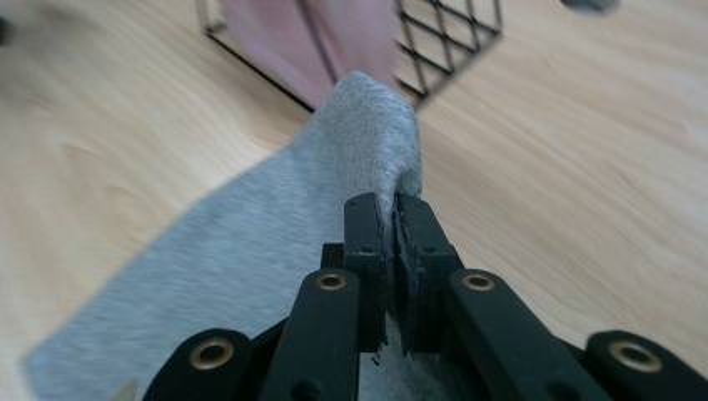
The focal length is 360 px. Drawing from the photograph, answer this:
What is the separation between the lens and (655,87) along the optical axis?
0.835 feet

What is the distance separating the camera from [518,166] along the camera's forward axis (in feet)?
0.750

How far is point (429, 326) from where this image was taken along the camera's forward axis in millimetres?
77

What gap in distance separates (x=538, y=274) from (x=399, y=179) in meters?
0.117

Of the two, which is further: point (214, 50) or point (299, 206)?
point (214, 50)

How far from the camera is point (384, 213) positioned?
11.0 centimetres

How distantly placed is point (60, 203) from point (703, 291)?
37.6 centimetres

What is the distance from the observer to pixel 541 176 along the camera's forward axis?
224 mm

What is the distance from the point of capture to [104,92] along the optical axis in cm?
28.3

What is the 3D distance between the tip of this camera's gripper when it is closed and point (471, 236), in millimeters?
112

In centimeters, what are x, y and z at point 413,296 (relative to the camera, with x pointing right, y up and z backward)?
(1.3, -2.1, -7.7)

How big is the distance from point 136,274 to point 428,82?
0.230 m

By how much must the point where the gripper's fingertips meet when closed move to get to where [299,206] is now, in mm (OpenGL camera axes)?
(-41, 3, -106)

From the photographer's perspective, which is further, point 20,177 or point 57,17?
point 57,17

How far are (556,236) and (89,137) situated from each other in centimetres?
31.8

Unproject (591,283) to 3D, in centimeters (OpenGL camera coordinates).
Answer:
(12.6, -4.4, -19.1)

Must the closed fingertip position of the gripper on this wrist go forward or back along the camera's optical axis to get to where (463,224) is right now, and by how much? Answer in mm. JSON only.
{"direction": "forward", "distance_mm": 98}

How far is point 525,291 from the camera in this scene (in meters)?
0.190

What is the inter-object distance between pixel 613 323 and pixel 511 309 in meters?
0.163

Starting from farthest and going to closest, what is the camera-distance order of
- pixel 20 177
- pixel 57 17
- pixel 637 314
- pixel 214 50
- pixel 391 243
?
pixel 57 17
pixel 214 50
pixel 20 177
pixel 637 314
pixel 391 243

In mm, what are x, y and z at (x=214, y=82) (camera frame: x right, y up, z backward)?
(-108, 91, -281)

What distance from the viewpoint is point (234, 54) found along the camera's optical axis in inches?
11.60

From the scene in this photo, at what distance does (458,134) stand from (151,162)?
0.686 ft

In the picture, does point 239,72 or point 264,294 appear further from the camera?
point 239,72

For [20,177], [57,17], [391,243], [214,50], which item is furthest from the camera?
[57,17]

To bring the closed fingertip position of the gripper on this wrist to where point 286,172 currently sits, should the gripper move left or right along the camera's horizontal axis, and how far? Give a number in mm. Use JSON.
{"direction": "left", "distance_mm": 51}

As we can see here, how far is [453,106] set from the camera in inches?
10.09
